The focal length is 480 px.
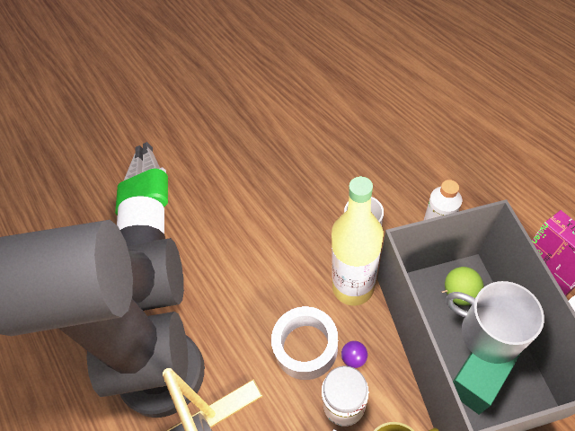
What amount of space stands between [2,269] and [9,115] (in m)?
0.871

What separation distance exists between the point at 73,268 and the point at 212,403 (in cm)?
39.7

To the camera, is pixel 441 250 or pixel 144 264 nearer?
pixel 144 264

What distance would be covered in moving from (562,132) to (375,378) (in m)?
0.685

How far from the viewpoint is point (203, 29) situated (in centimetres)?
130.7

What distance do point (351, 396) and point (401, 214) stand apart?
39.9 centimetres

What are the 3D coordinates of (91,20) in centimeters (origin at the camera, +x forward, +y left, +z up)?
(136.6, 54.7, 54.6)

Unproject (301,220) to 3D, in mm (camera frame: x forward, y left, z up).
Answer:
(942, -28, -10)

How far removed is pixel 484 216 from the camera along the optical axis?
74.9cm

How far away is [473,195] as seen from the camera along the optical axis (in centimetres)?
94.1

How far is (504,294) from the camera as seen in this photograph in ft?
2.260

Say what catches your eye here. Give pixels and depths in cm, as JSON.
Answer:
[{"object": "box", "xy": [568, 250], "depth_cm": 68.0}, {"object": "jar", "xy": [344, 395], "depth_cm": 65.5}, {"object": "bottle", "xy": [444, 200], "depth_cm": 82.5}]

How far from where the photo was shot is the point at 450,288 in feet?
2.573

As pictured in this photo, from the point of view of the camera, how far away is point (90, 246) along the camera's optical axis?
462mm

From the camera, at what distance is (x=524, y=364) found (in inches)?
29.57

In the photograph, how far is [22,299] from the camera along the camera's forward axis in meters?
0.456
